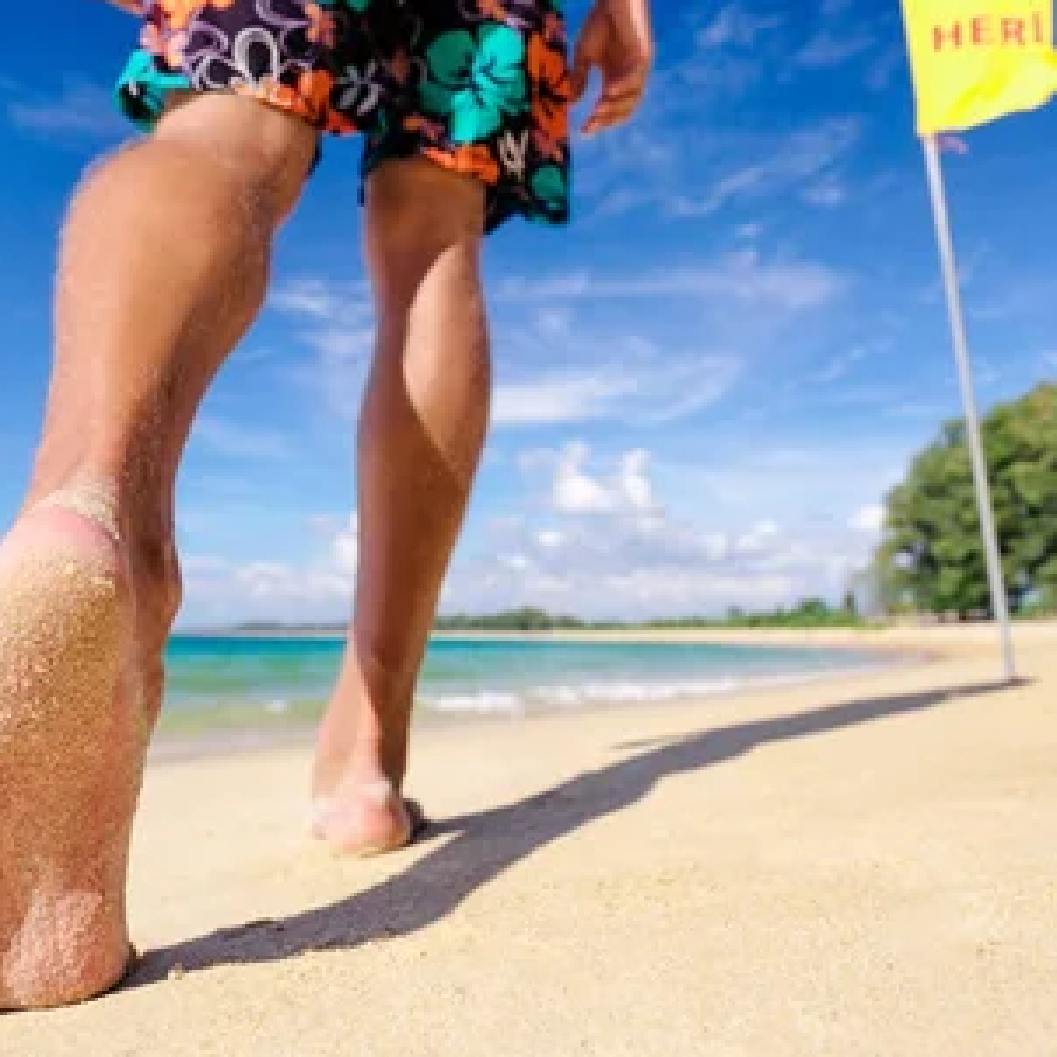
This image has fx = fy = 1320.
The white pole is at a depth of 3545 mm.
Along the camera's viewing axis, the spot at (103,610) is 963 mm out.
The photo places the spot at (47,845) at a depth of 984 mm.
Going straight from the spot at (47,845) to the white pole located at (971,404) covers 3060 mm.
